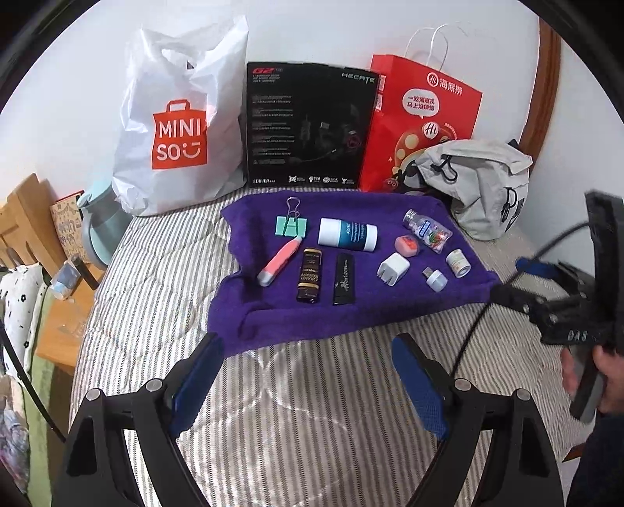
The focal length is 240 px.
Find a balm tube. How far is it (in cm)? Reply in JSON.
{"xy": [334, 233], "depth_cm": 29.9}
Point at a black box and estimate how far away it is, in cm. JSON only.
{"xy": [308, 113], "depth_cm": 32.4}
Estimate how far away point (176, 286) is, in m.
0.27
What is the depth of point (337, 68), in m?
0.27
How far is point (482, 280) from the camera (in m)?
0.27
